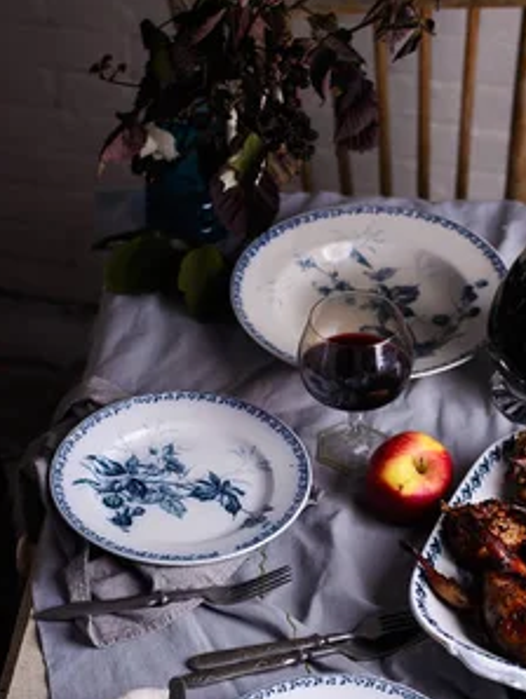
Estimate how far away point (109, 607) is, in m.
1.16
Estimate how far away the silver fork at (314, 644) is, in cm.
113.5
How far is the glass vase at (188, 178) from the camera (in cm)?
152.8
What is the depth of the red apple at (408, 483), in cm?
123.8
